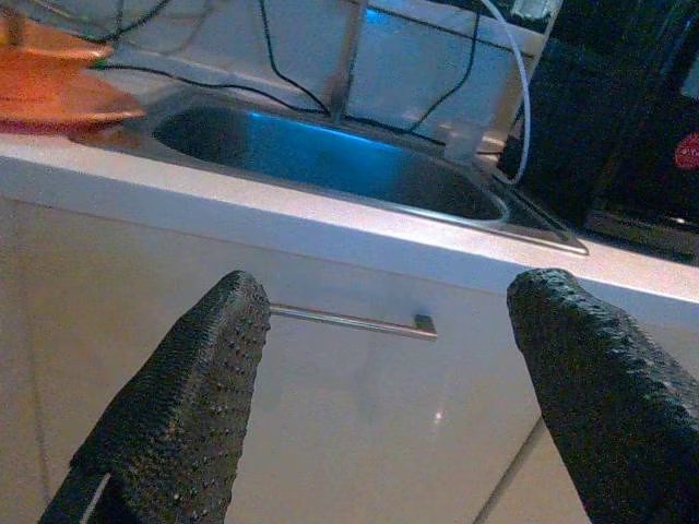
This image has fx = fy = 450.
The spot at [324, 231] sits 352 mm from the camera.
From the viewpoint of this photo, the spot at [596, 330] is 73 mm away.
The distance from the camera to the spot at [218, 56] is 744 mm.
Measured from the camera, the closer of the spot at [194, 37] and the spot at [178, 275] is the spot at [178, 275].
